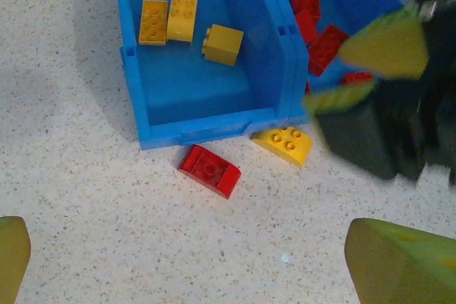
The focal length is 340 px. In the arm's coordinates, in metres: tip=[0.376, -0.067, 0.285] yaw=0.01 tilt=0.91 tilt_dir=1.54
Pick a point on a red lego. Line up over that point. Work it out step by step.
Red lego: pixel (209, 170)
Spot straight below the gripper: (170, 261)
Gap right in the picture: about 0.039 m
Gap up in the picture: about 0.088 m
Picture right, in the arm's axes = (cos(yaw), sin(yaw)) = (cos(0.01), sin(0.01)) = (1.000, 0.010)
Picture up, in the arm's axes = (-sin(yaw), cos(yaw)) = (-0.010, 1.000)
Move = gap right * picture right + gap up * picture up = 0.039 * (1.000, 0.010) + 0.088 * (-0.010, 1.000) = (0.038, 0.088) m
Goal = tip + move = (0.376, -0.067) + (0.038, 0.088) = (0.414, 0.021) m
Distance to move = sqrt(0.038^2 + 0.088^2) = 0.096 m
Lined up before the move (within 0.02 m)? 0.096 >= 0.02, so no
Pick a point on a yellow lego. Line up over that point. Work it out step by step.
Yellow lego: pixel (283, 143)
Spot straight below the gripper: (170, 261)
Gap right in the picture: about 0.120 m
Gap up in the picture: about 0.118 m
Picture right, in the arm's axes = (cos(yaw), sin(yaw)) = (cos(0.01), sin(0.01)) = (1.000, 0.010)
Picture up, in the arm's axes = (-sin(yaw), cos(yaw)) = (-0.010, 1.000)
Move = gap right * picture right + gap up * picture up = 0.120 * (1.000, 0.010) + 0.118 * (-0.010, 1.000) = (0.119, 0.119) m
Goal = tip + move = (0.376, -0.067) + (0.119, 0.119) = (0.495, 0.052) m
Distance to move = sqrt(0.119^2 + 0.119^2) = 0.168 m
Lined up before the move (within 0.02 m)? 0.168 >= 0.02, so no
